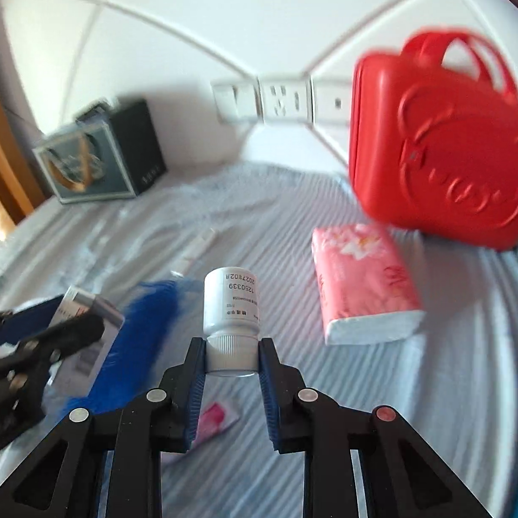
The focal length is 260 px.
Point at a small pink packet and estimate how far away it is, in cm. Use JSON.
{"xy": [214, 422], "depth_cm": 19.7}
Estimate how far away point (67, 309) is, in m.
0.135
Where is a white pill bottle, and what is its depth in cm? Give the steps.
Location: (230, 304)
Edge pixels: (203, 321), (259, 321)
Apparent span = 259 - 203 = 56 px
Actual span ~ 2.6 cm
Depth = focal length * actual span / apparent span = 260 * 2.6 / 56 = 12.1 cm
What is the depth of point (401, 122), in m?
0.188
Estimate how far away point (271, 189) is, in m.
0.412
